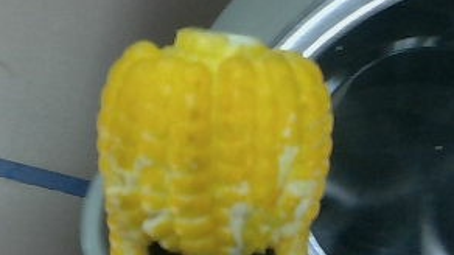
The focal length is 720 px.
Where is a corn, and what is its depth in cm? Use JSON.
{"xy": [215, 122], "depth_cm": 13.2}
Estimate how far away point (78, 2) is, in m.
0.381
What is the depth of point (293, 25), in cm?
25.1
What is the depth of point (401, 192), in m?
0.364
